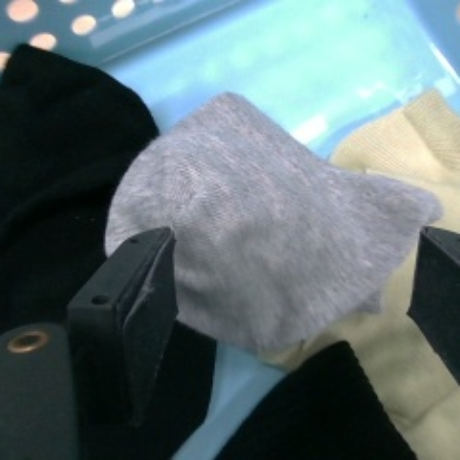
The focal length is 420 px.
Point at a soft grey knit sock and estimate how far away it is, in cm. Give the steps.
Position in the image: (296, 229)
Opposite edges: (130, 168), (377, 294)
Apparent size = √((377 − 130)² + (294 − 168)²) = 277 px
Physical size ≈ 8.1 cm
Depth = focal length × physical size ÷ apparent size = 420 × 8.1 ÷ 277 = 12.3 cm
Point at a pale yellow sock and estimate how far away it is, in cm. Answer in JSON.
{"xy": [420, 146], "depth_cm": 17.1}
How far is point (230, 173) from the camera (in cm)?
11.8
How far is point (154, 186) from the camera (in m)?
0.110
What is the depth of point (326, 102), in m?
0.170
